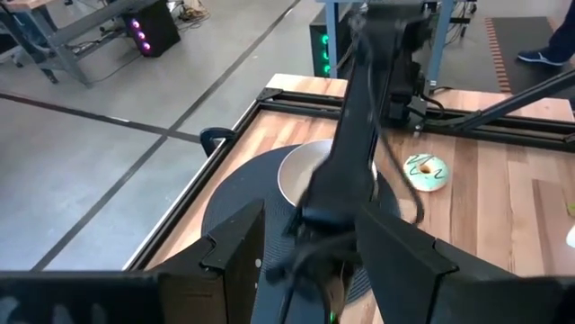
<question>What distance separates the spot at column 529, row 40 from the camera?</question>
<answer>It's roughly 2.5 metres from the lens.</answer>
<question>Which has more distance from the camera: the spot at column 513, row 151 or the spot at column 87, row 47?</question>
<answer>The spot at column 87, row 47, by depth.</answer>
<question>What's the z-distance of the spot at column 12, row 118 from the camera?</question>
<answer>It's 2.7 metres away.</answer>
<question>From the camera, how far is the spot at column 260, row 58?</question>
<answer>It's 2.9 metres away.</answer>
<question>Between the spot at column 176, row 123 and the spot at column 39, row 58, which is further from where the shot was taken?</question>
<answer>The spot at column 39, row 58, by depth.</answer>
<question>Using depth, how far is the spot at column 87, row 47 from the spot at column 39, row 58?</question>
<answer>About 0.6 metres, straight-line.</answer>
